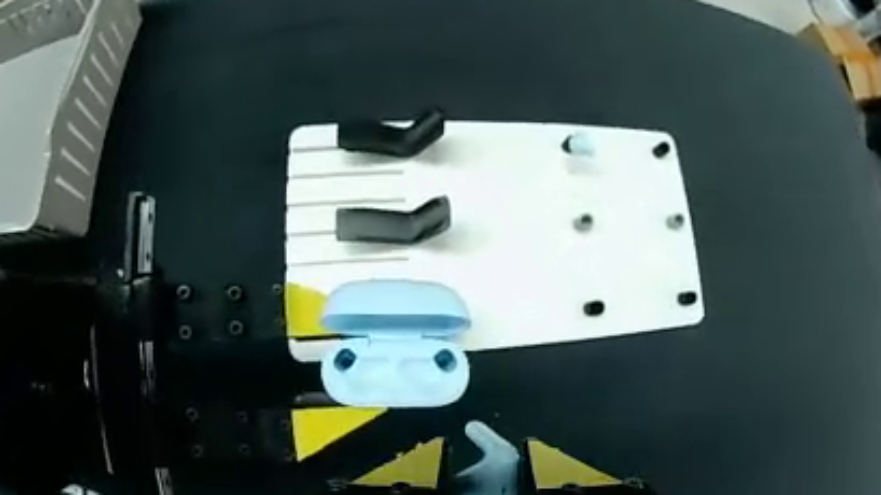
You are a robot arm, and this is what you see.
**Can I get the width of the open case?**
The breadth of the open case is about 39 millimeters.

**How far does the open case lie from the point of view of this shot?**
Along the camera's viewing axis, the open case is 147 millimeters out.

